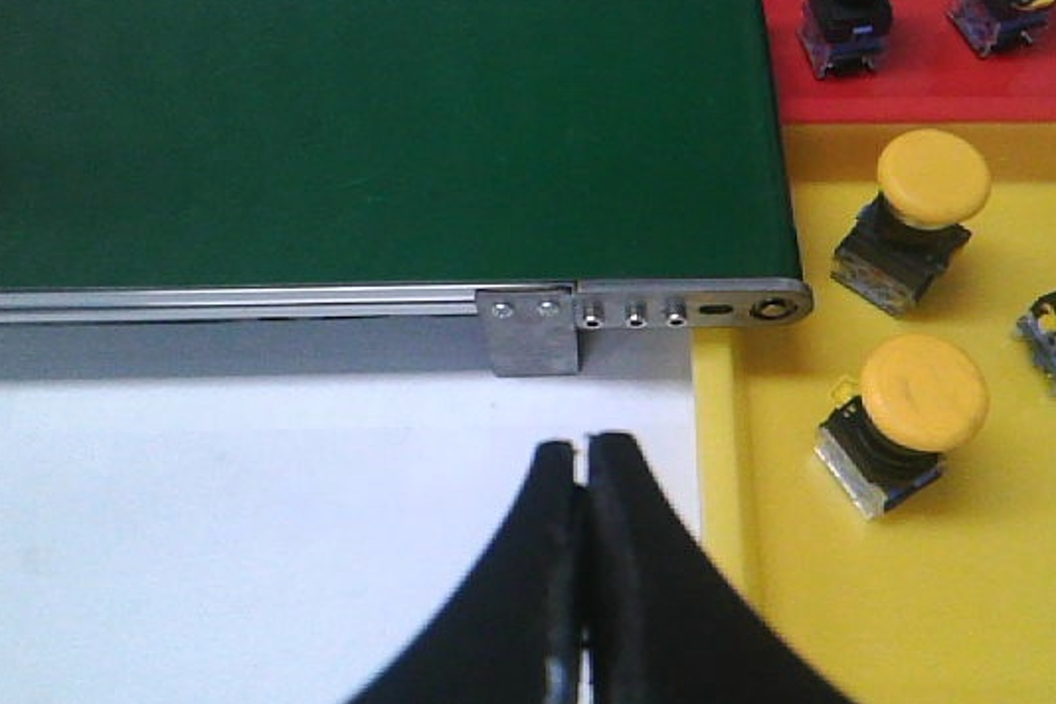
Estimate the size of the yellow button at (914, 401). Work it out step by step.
Actual size ≈ 3.7 cm
Edge pixels: (882, 434), (964, 352)
Size in the image = √((964 − 882)² + (434 − 352)²) = 116 px
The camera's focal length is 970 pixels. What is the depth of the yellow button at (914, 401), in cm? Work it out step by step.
Distance = focal length × actual size ÷ size in the image = 970 × 3.7 ÷ 116 = 30.9 cm
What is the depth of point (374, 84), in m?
0.371
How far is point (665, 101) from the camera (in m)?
0.365
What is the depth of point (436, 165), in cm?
35.2
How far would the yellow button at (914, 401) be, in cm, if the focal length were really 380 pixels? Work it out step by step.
Distance = focal length × actual size ÷ size in the image = 380 × 3.7 ÷ 116 = 12.1 cm
